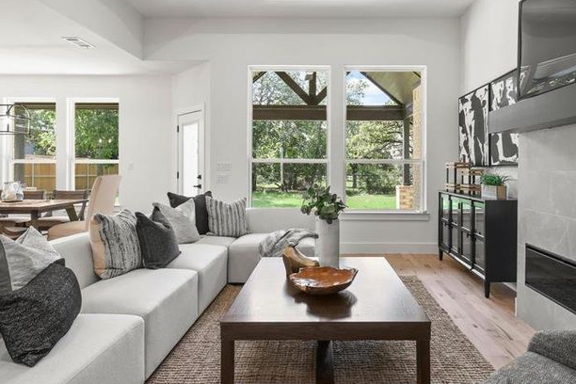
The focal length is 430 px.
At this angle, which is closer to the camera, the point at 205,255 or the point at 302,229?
the point at 205,255

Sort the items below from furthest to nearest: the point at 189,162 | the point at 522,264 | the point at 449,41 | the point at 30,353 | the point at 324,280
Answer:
1. the point at 189,162
2. the point at 449,41
3. the point at 522,264
4. the point at 324,280
5. the point at 30,353

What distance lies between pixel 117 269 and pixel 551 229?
2933mm

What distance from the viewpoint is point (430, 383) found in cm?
217

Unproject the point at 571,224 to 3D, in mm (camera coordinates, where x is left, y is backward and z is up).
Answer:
(-1780, -2586, -204)

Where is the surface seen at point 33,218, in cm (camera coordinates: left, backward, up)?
(284, -515, -30)

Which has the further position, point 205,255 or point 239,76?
point 239,76

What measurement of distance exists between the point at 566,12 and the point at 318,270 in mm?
2199

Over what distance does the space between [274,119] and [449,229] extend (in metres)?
2.72

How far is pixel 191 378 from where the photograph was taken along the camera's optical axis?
2404 mm

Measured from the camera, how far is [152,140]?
7.06 m

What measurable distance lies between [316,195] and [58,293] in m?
1.66

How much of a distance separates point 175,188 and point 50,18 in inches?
121

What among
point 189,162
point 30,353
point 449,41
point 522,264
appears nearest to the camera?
point 30,353

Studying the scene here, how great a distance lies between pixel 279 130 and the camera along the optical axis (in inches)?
234

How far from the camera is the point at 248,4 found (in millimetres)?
5285

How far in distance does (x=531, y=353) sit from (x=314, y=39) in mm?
4878

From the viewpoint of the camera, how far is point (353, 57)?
5.68 meters

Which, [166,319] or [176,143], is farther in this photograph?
[176,143]

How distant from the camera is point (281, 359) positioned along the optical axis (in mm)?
2588

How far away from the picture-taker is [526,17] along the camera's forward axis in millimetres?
3049

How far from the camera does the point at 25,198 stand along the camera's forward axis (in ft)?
20.5

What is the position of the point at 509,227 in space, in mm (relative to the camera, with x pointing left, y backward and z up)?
(-1959, -3688, -312)
